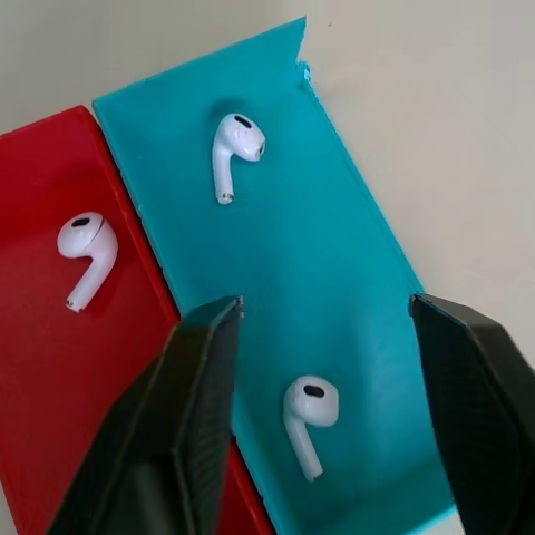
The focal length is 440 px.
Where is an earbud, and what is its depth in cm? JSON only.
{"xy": [310, 417], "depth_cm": 14.8}
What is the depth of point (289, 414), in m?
0.151
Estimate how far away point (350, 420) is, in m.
0.156
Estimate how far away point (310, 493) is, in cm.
14.9
